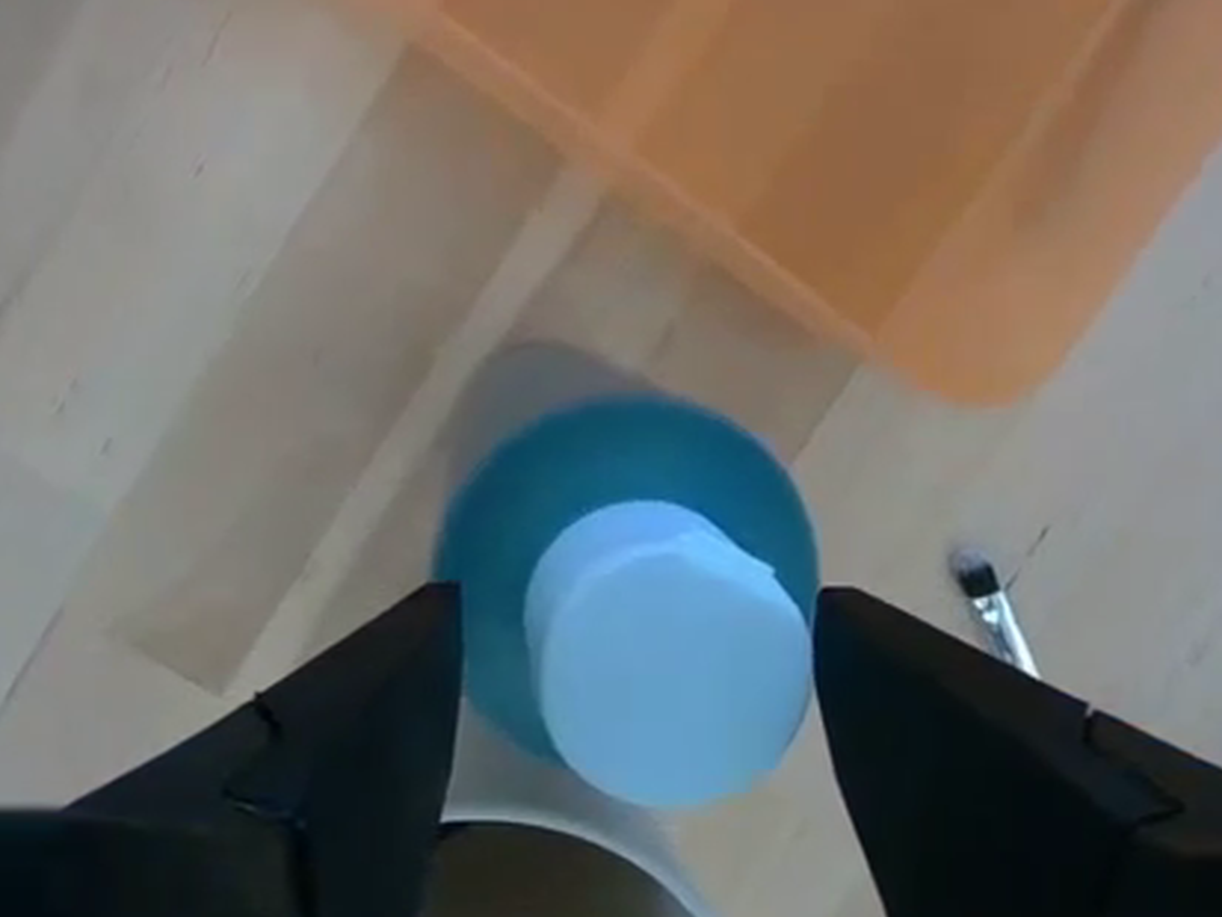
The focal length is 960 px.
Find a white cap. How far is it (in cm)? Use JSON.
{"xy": [667, 625], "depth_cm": 9.0}
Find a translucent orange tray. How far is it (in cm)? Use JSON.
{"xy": [909, 99], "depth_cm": 24.3}
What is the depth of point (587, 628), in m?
0.089
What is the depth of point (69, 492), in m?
0.242
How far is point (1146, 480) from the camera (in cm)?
26.7
